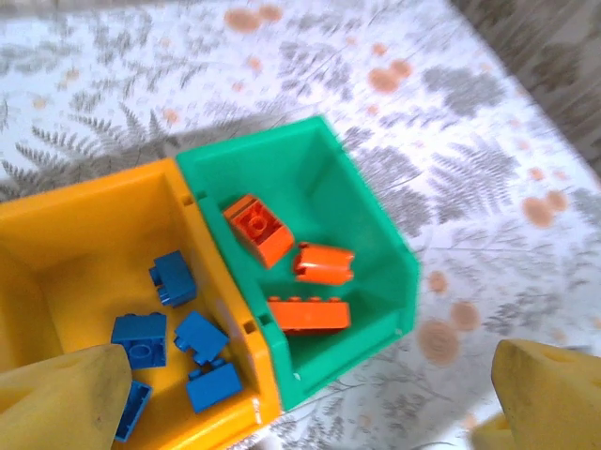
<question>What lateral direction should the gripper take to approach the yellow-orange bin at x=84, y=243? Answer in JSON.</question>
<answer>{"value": "left"}</answer>
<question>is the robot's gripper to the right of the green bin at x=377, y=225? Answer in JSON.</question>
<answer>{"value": false}</answer>
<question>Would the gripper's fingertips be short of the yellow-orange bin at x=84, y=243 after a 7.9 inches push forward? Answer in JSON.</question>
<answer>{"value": false}</answer>
